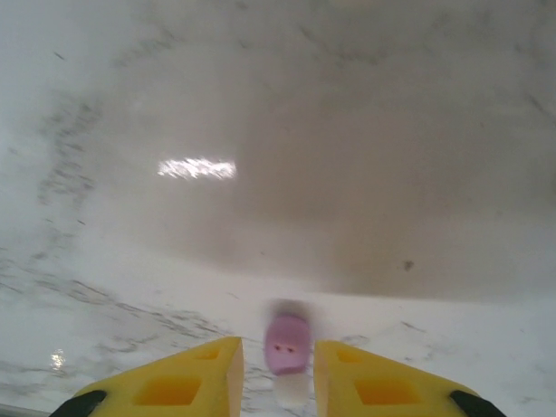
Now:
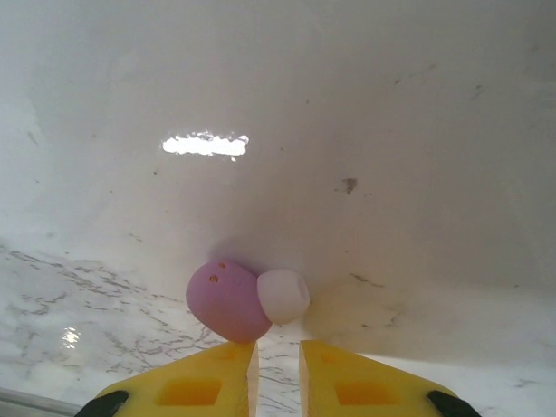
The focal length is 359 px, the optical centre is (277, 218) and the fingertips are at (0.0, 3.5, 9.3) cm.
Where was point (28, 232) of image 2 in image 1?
[139, 289]
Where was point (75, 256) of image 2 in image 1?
[175, 307]
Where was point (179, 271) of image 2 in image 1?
[259, 320]
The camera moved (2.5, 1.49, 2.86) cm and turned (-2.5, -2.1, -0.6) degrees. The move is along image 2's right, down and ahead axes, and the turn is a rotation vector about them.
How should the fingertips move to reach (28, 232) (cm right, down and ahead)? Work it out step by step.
Match in image 1: (139, 289)
Lens distortion: small
With the camera's turn undone = (139, 289) rotated by (2.5, 2.1, 0.6) degrees = (154, 271)
Disparity in x = 154 - 28 = 126 px
Pixels from centre = 154 - 277 = -123 px
Depth = (focal length · move right - pixels from centre · move ahead) / disparity = (359 · 2.5 - (-123) · 2.86) / 126 = (897.5 - (-351.78)) / 126 = 1249.28 / 126 = 9.9 cm
Right of the camera = (x - centre x) · depth / focal length = (28 - 277) · 9.9 / 359 = -6.9 cm
Down from the camera = (y - centre y) · depth / focal length = (232 - 218) · 9.9 / 359 = 0.4 cm
Offset = (right, down, depth) - fingertips = (-6.9, 0.4, 9.9) - (0.0, 3.5, 9.3) = (-6.9, -3.1, 0.6) cm
Between the fingers? no
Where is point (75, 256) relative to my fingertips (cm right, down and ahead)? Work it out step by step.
Match in image 1: (175, 307)
Lens distortion: small
With the camera's turn undone = (175, 307) rotated by (2.5, 2.1, 0.6) degrees = (189, 289)
Disparity in x = 189 - 75 = 114 px
Pixels from centre = 189 - 277 = -88 px
Depth = (focal length · move right - pixels from centre · move ahead) / disparity = (359 · 2.5 - (-88) · 2.86) / 114 = (897.5 - (-251.68)) / 114 = 1149.18 / 114 = 10.1 cm
Right of the camera = (x - centre x) · depth / focal length = (75 - 277) · 10.1 / 359 = -5.7 cm
Down from the camera = (y - centre y) · depth / focal length = (256 - 218) · 10.1 / 359 = 1.1 cm
Offset = (right, down, depth) - fingertips = (-5.7, 1.1, 10.1) - (0.0, 3.5, 9.3) = (-5.7, -2.4, 0.8) cm
Between the fingers? no
